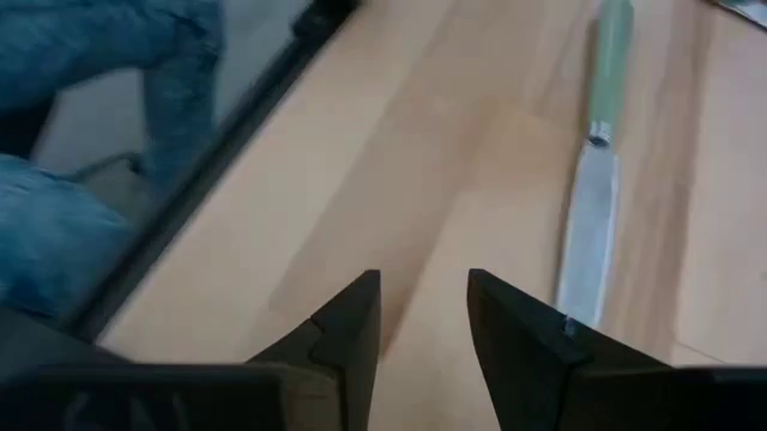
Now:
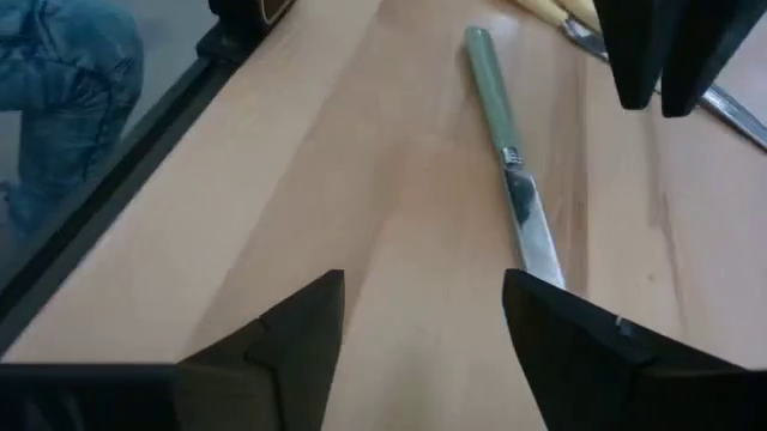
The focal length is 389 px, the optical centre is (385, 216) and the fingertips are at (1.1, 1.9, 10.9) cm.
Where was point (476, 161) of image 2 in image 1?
[562, 139]
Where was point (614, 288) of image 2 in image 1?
[714, 287]
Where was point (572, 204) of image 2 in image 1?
[671, 188]
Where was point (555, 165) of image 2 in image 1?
[655, 145]
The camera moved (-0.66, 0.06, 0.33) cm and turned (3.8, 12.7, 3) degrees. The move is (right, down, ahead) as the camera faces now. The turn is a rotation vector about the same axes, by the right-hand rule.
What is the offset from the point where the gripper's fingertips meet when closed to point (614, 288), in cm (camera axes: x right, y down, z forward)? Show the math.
Same point in image 1: (714, 287)
Lens distortion: small
Corrected for the turn = (714, 287) rotated by (-3.8, -12.7, -3) degrees = (594, 289)
Disparity in x = 594 - 614 = -20 px
Pixels from centre = 594 - 385 = 209 px
Depth = (focal length * move right - pixels from centre * move ahead) / disparity = (389 * (-0.66) - 209 * 0.33) / (-20) = (-256.74 - 68.97) / (-20) = -325.71 / (-20) = 16.3 cm
Right of the camera = (x - centre x) * depth / focal length = (614 - 385) * 16.3 / 389 = 9.6 cm
Down from the camera = (y - centre y) * depth / focal length = (288 - 216) * 16.3 / 389 = 3.0 cm
Offset = (right, down, depth) - fingertips = (9.6, 3.0, 16.3) - (1.1, 1.9, 10.9) = (8.5, 1.1, 5.4) cm
Is that point where the fingertips would close? no
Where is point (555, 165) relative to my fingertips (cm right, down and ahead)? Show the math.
Same point in image 1: (655, 145)
Lens distortion: small, but the parallax is too slight for a reliable depth
Depth by eye: about 19.9 cm
Right of the camera = (x - centre x) * depth / focal length = (555 - 385) * 19.9 / 389 = 8.7 cm
Down from the camera = (y - centre y) * depth / focal length = (165 - 216) * 19.9 / 389 = -2.6 cm
Offset = (right, down, depth) - fingertips = (8.7, -2.6, 19.9) - (1.1, 1.9, 10.9) = (7.6, -4.5, 9.0) cm
Is that point where the fingertips would close? no
